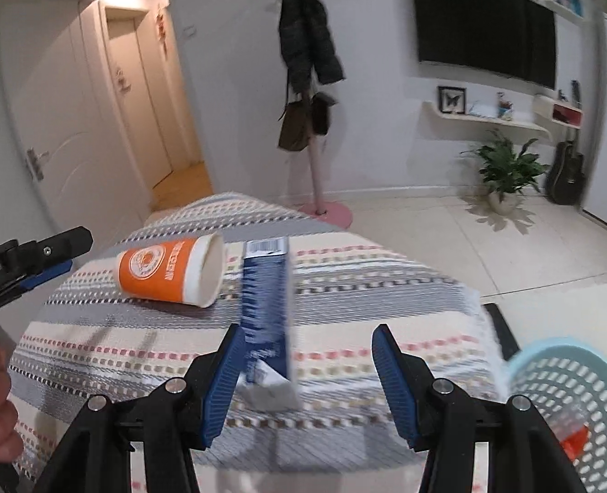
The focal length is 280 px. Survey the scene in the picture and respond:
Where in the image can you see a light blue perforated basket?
(577, 405)

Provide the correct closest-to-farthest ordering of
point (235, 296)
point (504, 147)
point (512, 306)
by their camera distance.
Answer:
point (235, 296)
point (512, 306)
point (504, 147)

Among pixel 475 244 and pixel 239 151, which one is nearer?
pixel 475 244

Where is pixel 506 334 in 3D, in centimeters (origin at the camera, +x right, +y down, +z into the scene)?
(46.8, 19.6, 50.2)

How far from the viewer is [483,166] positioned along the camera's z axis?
1.52 meters

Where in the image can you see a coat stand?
(316, 172)

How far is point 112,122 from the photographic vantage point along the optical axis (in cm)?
167.8

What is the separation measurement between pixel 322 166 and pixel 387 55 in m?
0.81

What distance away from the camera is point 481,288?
43.58 inches

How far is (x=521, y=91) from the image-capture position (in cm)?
122.5

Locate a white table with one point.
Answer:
[587, 304]

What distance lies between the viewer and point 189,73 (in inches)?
53.67

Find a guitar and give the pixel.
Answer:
(565,167)

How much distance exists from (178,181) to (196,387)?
121.62 inches

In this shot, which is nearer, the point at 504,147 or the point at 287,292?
the point at 287,292

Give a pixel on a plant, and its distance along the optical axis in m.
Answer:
(503,167), 1.284 m

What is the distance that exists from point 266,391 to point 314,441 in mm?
53

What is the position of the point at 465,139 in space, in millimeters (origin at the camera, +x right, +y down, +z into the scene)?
(1036, -709, 1509)

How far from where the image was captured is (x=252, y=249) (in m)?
0.23

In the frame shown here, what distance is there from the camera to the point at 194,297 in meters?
0.23

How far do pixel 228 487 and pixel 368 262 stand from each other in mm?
242

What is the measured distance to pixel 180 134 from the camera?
2.93 m

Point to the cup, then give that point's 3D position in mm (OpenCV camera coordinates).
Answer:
(171, 270), at (-120, 20, 234)
